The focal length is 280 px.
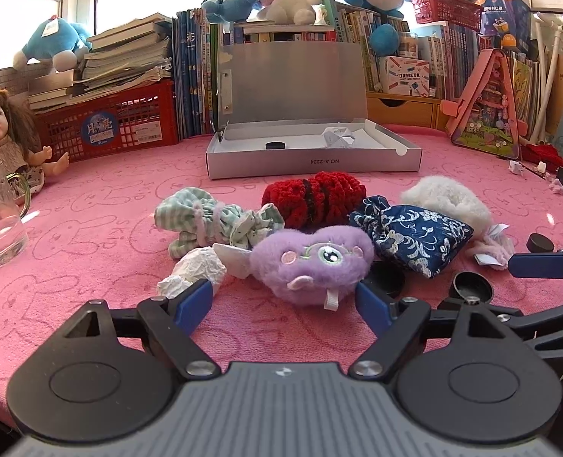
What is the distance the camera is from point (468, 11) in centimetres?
48.2

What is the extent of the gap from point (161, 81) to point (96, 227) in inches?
14.77

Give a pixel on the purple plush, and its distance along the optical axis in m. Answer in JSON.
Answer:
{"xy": [311, 268], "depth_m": 0.152}

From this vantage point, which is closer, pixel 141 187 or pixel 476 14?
pixel 141 187

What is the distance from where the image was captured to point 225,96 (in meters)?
0.528

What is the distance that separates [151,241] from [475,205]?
0.290m

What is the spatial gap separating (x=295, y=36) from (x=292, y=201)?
509 millimetres

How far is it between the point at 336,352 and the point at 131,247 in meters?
0.191

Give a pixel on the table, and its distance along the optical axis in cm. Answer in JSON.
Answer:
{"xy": [96, 215], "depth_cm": 28.3}

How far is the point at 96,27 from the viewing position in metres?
0.567

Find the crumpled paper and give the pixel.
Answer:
(198, 272)

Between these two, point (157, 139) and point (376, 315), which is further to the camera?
point (157, 139)

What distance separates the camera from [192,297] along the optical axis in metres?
0.114

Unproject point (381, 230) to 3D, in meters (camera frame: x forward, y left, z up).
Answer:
(0.193, -0.071, -0.002)

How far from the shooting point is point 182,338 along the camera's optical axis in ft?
0.246

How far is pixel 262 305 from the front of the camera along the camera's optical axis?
0.173 m

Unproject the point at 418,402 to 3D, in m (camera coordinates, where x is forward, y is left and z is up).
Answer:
(0.045, -0.028, -0.036)

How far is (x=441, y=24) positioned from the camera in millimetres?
514

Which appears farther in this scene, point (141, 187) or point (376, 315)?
point (141, 187)

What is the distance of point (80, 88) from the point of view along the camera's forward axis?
444 millimetres
